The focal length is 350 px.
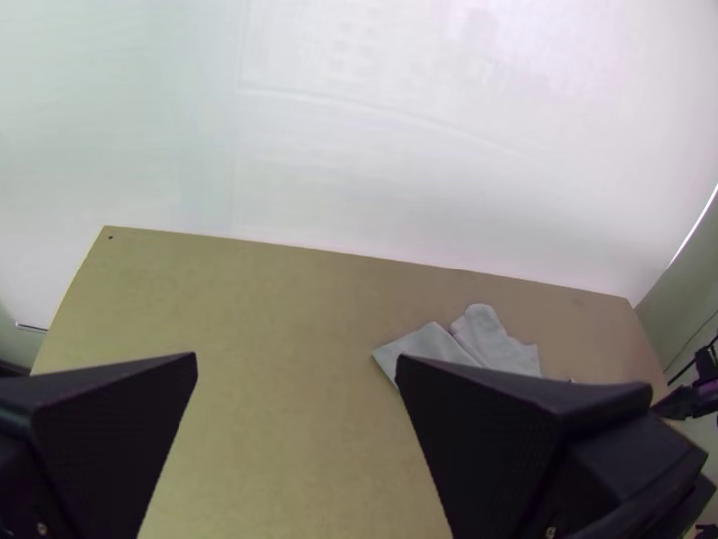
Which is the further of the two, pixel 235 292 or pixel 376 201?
pixel 376 201

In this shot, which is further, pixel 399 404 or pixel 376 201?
pixel 376 201

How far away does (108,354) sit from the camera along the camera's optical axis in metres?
0.298

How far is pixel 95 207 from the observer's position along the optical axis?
0.413 metres

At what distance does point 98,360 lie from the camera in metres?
0.289

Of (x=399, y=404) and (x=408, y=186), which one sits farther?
(x=408, y=186)

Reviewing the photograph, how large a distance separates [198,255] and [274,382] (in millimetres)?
215

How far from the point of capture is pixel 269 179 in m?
0.446

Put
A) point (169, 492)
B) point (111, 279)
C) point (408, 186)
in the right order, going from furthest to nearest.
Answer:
point (408, 186) → point (111, 279) → point (169, 492)

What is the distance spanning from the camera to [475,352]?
44.5 centimetres

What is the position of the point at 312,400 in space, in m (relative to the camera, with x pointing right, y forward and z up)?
(-0.046, 0.347, -0.140)

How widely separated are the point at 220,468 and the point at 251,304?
0.205m

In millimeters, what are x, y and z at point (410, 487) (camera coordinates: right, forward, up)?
(63, 305, -224)

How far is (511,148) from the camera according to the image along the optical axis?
1.512 ft

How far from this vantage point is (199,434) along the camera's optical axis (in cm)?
28.1

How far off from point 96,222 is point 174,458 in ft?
1.316

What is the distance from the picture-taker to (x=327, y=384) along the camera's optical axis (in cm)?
36.5

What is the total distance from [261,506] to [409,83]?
487 millimetres

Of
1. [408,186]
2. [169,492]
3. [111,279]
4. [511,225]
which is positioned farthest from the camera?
[511,225]

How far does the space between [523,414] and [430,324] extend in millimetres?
409

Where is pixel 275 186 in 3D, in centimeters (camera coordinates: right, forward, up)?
(-11.2, 45.5, 11.5)

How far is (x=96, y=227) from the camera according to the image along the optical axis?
17.23 inches

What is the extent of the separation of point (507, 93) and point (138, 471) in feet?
1.690
